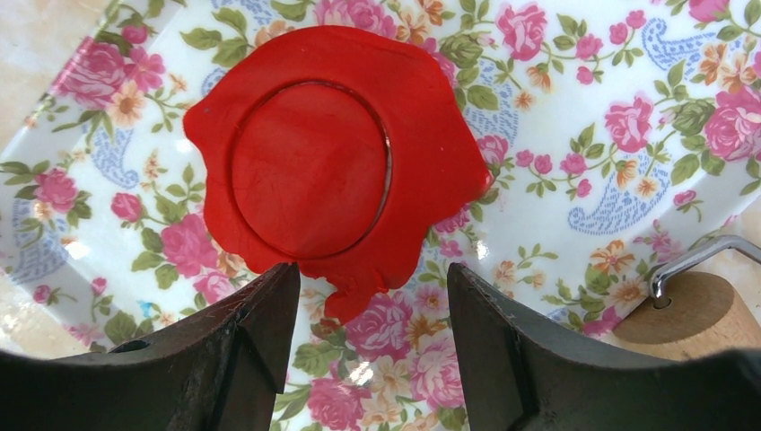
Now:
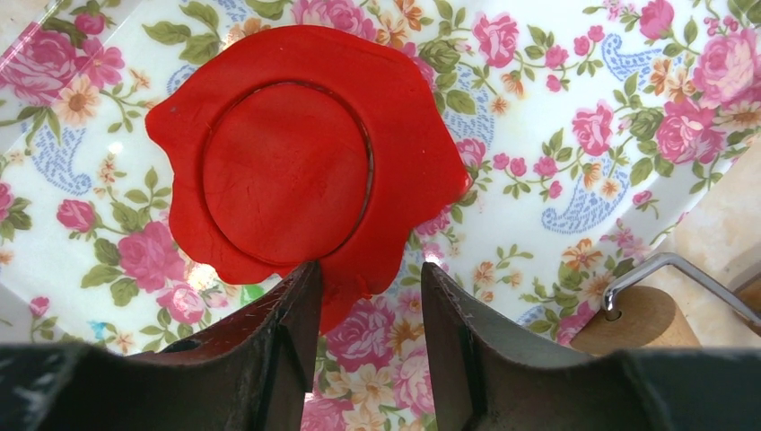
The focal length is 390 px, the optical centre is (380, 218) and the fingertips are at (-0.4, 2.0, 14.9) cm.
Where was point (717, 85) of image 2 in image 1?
out of view
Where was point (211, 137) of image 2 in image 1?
[239, 136]
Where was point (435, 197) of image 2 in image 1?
[454, 194]
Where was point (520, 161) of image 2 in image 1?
[546, 158]
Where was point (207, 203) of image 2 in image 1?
[236, 197]
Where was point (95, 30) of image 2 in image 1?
[140, 39]
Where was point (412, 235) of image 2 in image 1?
[431, 232]
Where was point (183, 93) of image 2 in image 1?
[215, 95]
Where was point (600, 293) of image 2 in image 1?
[630, 297]
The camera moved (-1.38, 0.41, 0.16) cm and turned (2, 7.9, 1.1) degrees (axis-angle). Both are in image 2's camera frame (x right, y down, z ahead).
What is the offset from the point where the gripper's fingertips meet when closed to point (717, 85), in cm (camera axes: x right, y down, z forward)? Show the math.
In image 1: out of view, so can't triangulate
Depth by eye ~ 15.9 cm
Right of the camera ~ 14.0 cm
Down from the camera ~ -5.5 cm
Offset = (right, down, depth) - fingertips = (14.0, -5.5, 15.9) - (-0.4, 2.0, 14.9) = (14.4, -7.5, 1.0) cm
Would closing now pinch that exact spot? no
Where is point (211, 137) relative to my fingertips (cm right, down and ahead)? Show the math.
In image 1: (239, 136)
Lens distortion: small
With the camera's turn undone = (239, 136) rotated by (-2, -7.9, -1.1) degrees = (174, 149)
Parallax in x = 174 - 211 = -37 px
Pixels from centre = 174 - 380 = -206 px
Depth = (focal length * move right - pixels from centre * move ahead) / parallax = (390 * (-1.38) - (-206) * 0.16) / (-37) = (-538.2 - (-32.96)) / (-37) = -505.24 / (-37) = 13.7 cm
Right of the camera = (x - centre x) * depth / focal length = (211 - 380) * 13.7 / 390 = -5.9 cm
Down from the camera = (y - centre y) * depth / focal length = (137 - 218) * 13.7 / 390 = -2.8 cm
Offset = (right, down, depth) - fingertips = (-5.9, -2.8, 13.7) - (-0.4, 2.0, 14.9) = (-5.5, -4.8, -1.2) cm
Would closing now pinch that exact spot? no
